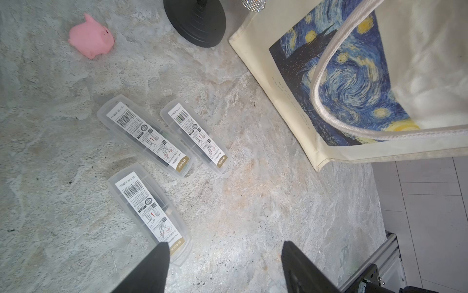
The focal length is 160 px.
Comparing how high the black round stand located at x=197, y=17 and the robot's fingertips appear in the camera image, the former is higher.
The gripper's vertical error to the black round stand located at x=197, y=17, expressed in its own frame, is 16 cm up.
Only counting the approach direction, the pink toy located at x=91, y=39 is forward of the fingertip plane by 17 cm.
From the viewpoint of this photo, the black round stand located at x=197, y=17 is 28 cm away.
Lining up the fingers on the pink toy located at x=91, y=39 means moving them 16 cm left and 11 cm up.
